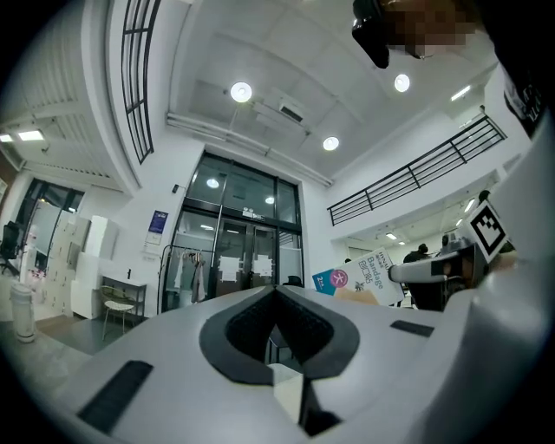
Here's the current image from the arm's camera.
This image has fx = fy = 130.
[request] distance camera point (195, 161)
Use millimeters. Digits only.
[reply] 2782
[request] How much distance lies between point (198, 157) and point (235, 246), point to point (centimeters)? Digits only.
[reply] 242.9
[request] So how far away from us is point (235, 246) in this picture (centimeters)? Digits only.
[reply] 293.0
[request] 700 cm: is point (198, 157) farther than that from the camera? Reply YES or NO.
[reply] NO
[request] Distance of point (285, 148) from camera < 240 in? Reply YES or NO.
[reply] YES
